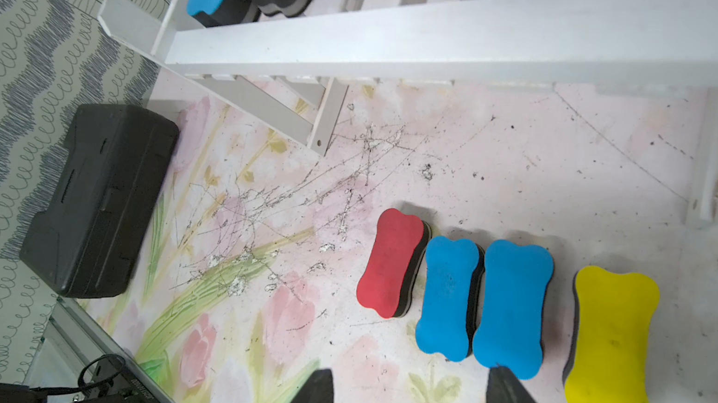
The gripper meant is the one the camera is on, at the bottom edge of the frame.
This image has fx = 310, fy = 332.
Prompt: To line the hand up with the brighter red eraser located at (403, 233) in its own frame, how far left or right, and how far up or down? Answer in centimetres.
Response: 0.4cm left, 3.0cm down.

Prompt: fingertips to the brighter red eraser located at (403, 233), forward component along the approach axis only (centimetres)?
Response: 13.4cm.

